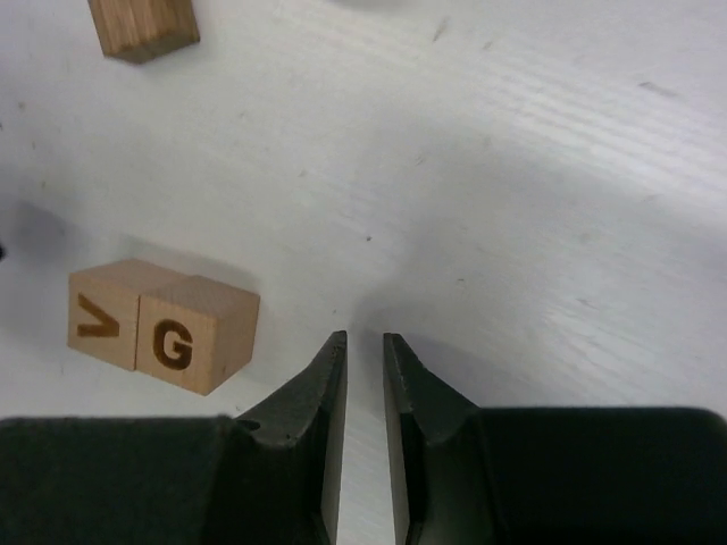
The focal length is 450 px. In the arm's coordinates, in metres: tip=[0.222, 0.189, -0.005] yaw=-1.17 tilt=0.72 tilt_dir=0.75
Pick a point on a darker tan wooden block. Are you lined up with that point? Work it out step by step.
Darker tan wooden block: at (140, 31)
Spot straight below the gripper: (374, 326)
Error right in the image: about -0.072 m
Error up in the image: about 0.097 m
Image right, in the arm's axes = (cos(yaw), sin(yaw)) = (cos(-1.17), sin(-1.17)) = (0.390, -0.921)
Image up, in the arm's axes = (-sin(yaw), cos(yaw)) = (0.921, 0.390)
Move = error right * image right + error up * image up = -0.072 * (0.390, -0.921) + 0.097 * (0.921, 0.390) = (0.061, 0.104) m
Goal = tip + move = (0.222, 0.189) + (0.061, 0.104) = (0.283, 0.293) m
Distance to move = sqrt(0.061^2 + 0.104^2) = 0.121 m
Lined up (within 0.02 m)? 0.121 >= 0.02, so no
